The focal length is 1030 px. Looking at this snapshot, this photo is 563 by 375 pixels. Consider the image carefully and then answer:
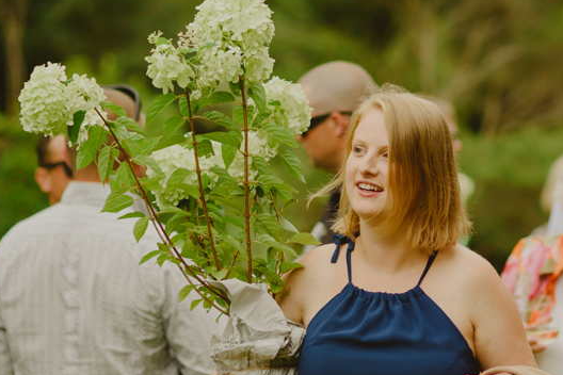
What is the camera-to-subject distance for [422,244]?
8.95 ft

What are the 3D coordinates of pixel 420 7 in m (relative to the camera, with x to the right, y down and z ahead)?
(3.37, -4.33, 24.85)

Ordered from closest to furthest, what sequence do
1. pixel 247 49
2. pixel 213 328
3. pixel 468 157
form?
pixel 247 49
pixel 213 328
pixel 468 157

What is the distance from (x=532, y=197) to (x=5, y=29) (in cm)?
1176

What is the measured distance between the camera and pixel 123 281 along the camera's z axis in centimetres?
352

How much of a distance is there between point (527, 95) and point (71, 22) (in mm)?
10793

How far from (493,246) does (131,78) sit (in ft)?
29.9

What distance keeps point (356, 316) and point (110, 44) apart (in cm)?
2147

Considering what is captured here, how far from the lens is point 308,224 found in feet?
53.6

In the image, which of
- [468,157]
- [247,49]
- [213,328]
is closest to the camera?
[247,49]

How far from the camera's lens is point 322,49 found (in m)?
25.1

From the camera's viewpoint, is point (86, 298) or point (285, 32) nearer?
point (86, 298)

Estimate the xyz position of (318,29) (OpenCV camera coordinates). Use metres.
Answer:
(0.92, -3.87, 25.48)

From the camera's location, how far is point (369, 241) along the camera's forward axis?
9.29 feet

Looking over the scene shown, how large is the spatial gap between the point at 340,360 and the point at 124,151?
2.53 feet

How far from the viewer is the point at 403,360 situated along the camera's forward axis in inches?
102

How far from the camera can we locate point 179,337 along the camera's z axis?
11.7 feet

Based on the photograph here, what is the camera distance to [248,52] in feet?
8.27

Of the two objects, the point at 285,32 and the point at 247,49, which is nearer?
the point at 247,49

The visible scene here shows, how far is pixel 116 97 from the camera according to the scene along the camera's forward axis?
368 cm

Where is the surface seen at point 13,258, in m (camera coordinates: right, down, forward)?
(-0.92, 0.25, 3.64)

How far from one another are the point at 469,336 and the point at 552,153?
822 inches
